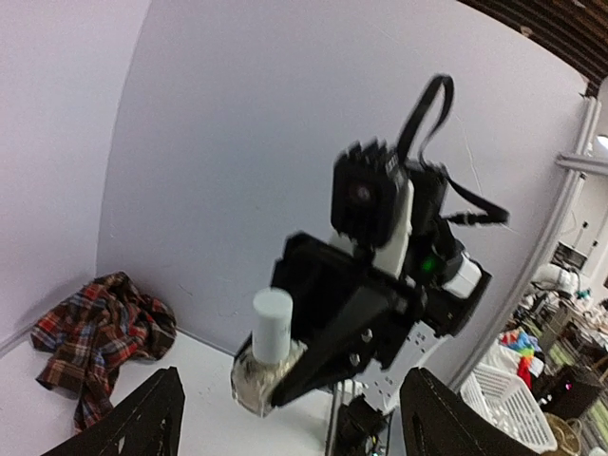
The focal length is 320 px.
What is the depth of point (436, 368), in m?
0.715
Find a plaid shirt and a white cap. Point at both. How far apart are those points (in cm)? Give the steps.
Plaid shirt: at (108, 323), depth: about 58.0 cm
White cap: at (273, 303), depth: about 12.1 cm
Difference in the image plane: about 42.6 cm
Depth difference = 58.0 - 12.1 = 45.9 cm
Straight-line distance = sqrt(difference in the image plane^2 + depth difference^2) = sqrt(42.6^2 + 45.9^2) = 62.6 cm
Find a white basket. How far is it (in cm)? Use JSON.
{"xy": [492, 391], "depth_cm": 85.1}
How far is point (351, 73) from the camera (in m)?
0.581
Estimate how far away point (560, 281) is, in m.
1.425
